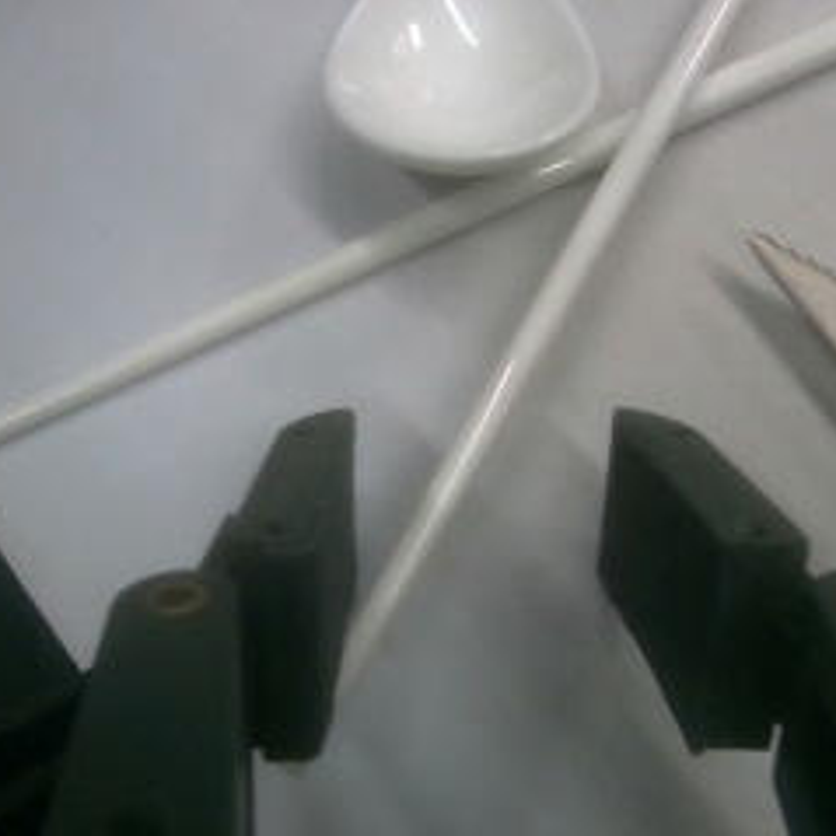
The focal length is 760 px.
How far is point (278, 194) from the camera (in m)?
0.130
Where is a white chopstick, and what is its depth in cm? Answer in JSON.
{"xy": [379, 250], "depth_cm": 12.5}
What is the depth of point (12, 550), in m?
0.113
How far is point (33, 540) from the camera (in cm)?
11.3
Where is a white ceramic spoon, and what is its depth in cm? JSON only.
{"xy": [459, 75], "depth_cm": 12.3}
